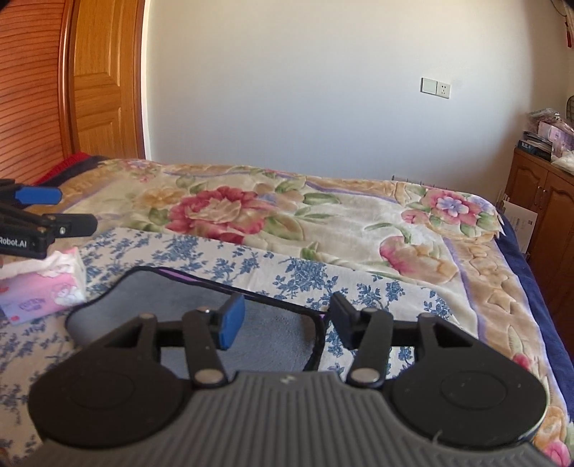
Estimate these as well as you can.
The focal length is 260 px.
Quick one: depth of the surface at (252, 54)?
around 130.4 cm
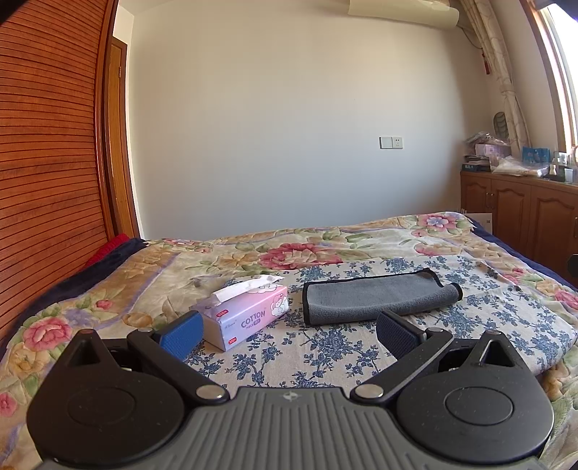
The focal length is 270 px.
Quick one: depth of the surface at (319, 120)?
around 167.9 cm
